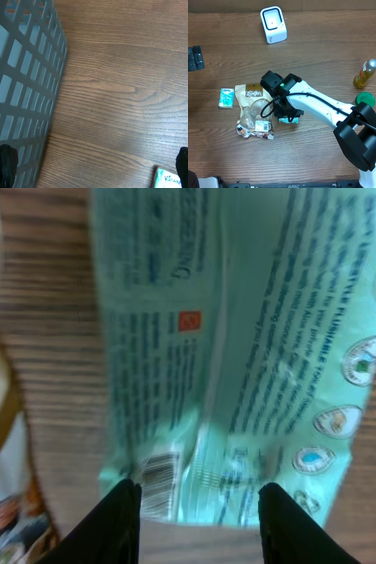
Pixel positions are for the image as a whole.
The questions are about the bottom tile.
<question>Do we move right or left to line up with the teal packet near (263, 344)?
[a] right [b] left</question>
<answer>[a] right</answer>
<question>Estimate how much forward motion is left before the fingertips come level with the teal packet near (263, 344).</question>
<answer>2.4 centimetres</answer>
